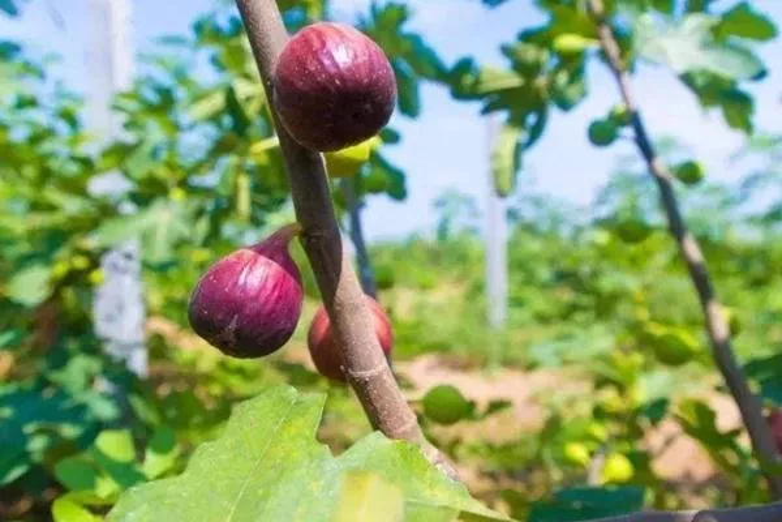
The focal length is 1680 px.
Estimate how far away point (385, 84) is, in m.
1.275
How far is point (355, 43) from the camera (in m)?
1.265
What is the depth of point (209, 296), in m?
1.329
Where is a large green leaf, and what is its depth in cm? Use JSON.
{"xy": [694, 47], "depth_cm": 198.5}
